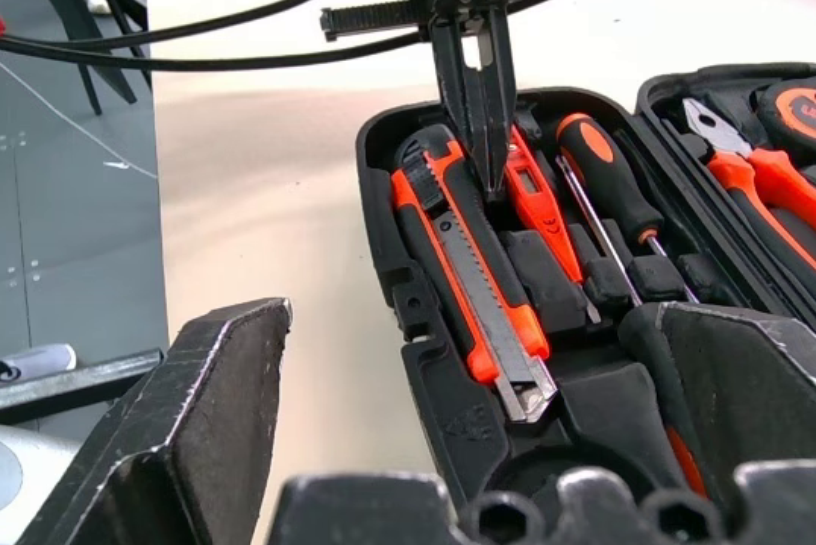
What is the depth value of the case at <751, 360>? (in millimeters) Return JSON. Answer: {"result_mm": 75}
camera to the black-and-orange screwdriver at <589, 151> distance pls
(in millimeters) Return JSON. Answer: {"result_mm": 276}
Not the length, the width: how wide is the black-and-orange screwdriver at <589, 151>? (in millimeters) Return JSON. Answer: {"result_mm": 21}
